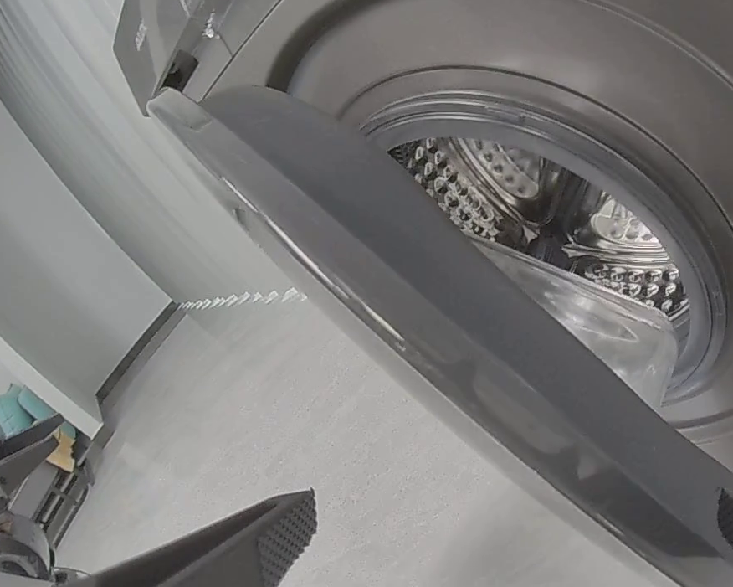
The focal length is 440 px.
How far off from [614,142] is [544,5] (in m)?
0.07

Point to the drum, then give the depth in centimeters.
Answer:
(540, 224), 63.9 centimeters

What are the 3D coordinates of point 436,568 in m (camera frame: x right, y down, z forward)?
(0.097, 0.491, 0.701)

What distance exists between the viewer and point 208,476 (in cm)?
150.2

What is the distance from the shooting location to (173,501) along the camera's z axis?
1.56 m

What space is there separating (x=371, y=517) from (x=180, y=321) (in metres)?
3.10

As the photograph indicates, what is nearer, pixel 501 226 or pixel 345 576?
pixel 501 226

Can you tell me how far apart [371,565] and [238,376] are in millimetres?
1270

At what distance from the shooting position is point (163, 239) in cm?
268.2

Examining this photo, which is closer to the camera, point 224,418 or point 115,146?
point 224,418

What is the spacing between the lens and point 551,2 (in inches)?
5.67

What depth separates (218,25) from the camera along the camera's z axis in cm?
27.7

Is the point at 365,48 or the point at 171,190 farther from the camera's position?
the point at 171,190

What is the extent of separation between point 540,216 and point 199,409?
1815 millimetres

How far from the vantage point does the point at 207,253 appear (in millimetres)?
2447

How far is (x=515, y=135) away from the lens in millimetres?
211

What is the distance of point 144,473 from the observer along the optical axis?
1.93 metres

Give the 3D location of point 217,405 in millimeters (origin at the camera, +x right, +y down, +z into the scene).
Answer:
(-643, 468, 1876)
